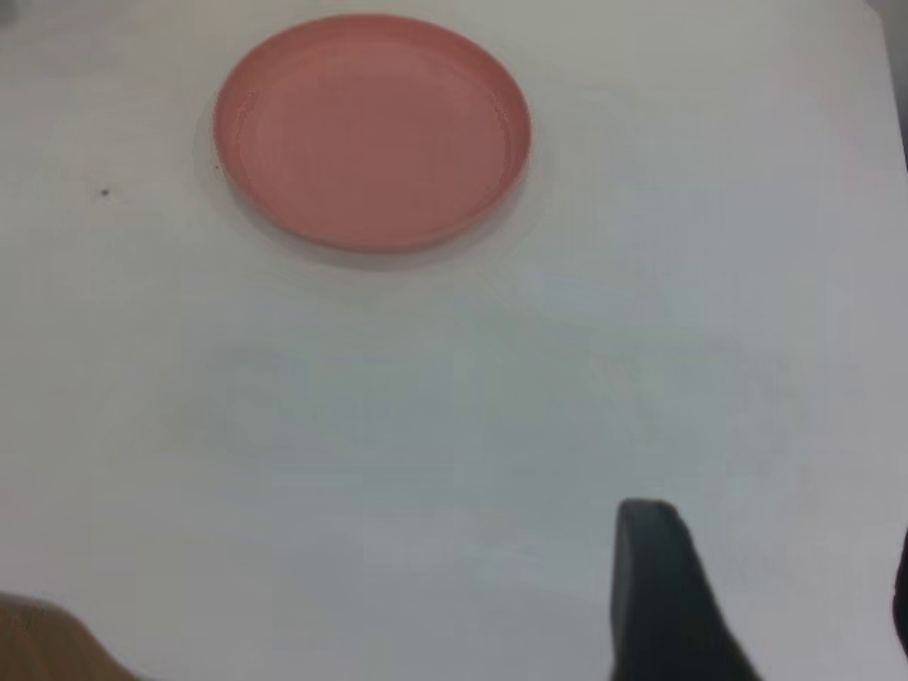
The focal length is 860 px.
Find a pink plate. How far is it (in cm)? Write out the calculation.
Position in the image: (373, 131)
Opposite edges: (214, 133), (529, 133)
Size in the image = 529 − 214 = 315 px
Actual size ≈ 20.6 cm
Depth = focal length × actual size / size in the image = 860 × 20.6 / 315 = 56.2 cm
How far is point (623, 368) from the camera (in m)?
0.500
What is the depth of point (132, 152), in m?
0.559
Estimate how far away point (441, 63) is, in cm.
61.8
